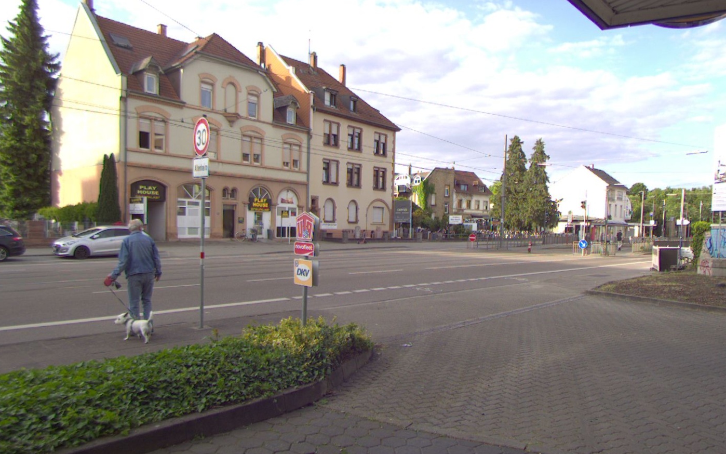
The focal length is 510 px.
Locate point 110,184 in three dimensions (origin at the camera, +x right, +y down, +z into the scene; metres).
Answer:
(-15.69, -2.51, 32.27)

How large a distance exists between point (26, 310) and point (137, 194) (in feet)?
77.4

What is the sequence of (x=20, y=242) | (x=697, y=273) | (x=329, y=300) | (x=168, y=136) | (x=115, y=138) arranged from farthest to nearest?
(x=168, y=136), (x=115, y=138), (x=20, y=242), (x=697, y=273), (x=329, y=300)

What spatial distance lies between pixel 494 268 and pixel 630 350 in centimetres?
1417

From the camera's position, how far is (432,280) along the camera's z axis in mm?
16154

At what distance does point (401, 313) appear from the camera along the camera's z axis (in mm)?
10230

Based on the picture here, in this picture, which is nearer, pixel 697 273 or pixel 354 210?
pixel 697 273

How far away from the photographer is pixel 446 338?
788cm

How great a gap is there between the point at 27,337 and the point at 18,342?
0.29m

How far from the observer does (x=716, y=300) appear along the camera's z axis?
33.5ft

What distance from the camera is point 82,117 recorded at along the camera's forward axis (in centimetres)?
3643

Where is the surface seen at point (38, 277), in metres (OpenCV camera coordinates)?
(-9.00, 1.34, 14.30)

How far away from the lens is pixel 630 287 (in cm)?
1288

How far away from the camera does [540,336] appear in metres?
8.00

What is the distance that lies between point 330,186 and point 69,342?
1599 inches

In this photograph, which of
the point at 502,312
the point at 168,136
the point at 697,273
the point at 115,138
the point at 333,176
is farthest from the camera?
the point at 333,176

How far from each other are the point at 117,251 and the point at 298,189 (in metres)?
37.1

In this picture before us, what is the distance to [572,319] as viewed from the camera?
9.36 metres

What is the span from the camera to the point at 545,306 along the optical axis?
1123 cm

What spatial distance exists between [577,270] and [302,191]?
28228 millimetres

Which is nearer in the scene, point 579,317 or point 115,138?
point 579,317

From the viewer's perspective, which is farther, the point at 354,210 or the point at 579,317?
the point at 354,210

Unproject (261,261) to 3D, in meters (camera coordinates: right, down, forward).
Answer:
(-4.22, 1.37, 21.45)
